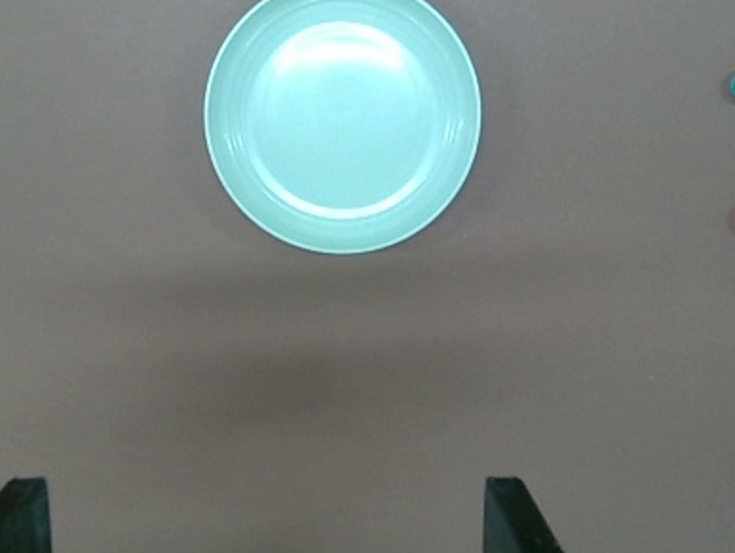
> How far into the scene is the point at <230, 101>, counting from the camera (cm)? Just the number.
51.7
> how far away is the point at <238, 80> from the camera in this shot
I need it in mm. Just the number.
517
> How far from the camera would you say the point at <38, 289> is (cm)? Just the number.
55.8
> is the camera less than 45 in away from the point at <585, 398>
yes
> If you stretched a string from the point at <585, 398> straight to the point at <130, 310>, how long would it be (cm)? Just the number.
36.4
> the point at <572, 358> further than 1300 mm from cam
no
